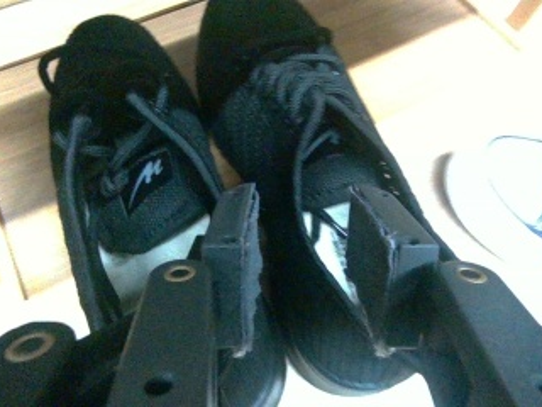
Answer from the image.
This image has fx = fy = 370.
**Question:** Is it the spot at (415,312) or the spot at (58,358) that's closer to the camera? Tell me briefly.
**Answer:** It's the spot at (58,358).

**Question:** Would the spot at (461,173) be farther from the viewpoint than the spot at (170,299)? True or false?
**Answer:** True

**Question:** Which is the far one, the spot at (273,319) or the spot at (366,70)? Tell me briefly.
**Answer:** It would be the spot at (366,70).

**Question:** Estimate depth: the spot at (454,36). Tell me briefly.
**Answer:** 12.6 inches or so.

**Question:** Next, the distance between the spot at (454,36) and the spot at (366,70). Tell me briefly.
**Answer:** Around 3.7 inches.

